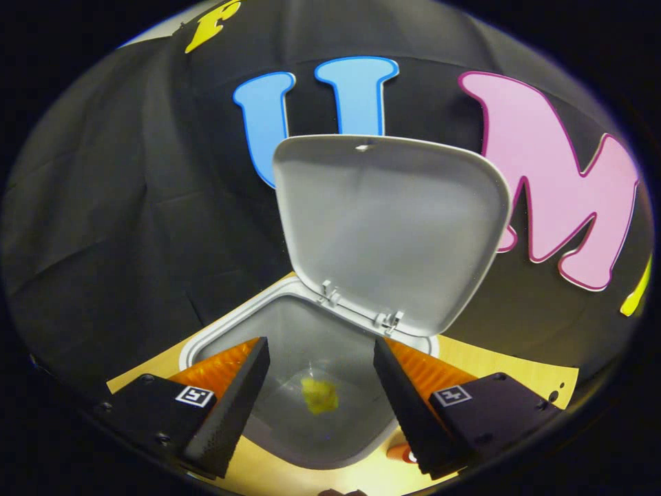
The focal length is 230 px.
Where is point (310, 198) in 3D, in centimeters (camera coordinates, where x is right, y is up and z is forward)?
(-2.0, 5.7, 21.5)

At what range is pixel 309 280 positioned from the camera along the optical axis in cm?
29.5

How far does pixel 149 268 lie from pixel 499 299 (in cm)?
88.8

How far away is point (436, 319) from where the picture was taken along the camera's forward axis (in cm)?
18.6

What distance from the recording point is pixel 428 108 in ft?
0.676

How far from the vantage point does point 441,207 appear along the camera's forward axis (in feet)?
0.445

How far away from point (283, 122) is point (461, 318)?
1.900 ft

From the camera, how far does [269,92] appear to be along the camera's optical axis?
29.0cm

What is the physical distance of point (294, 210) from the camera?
24.2 cm

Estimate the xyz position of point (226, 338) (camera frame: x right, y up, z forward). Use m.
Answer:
(-0.134, -0.134, 0.241)

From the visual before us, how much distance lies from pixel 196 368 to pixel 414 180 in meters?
0.189

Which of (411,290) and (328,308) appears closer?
(411,290)

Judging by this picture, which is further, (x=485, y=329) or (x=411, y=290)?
(x=485, y=329)

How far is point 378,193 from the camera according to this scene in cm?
16.3

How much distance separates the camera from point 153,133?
0.300 m

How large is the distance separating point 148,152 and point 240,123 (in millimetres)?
239

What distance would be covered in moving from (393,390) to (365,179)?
16.3cm

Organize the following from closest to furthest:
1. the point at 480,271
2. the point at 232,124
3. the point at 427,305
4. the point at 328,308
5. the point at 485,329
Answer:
the point at 480,271
the point at 427,305
the point at 328,308
the point at 232,124
the point at 485,329

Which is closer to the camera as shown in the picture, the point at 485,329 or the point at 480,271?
the point at 480,271

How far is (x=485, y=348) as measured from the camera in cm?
41.8

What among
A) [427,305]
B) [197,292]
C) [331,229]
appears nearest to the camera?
[427,305]

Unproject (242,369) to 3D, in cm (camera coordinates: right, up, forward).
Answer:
(-4.6, -7.5, 9.5)

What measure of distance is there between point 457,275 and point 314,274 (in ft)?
0.588
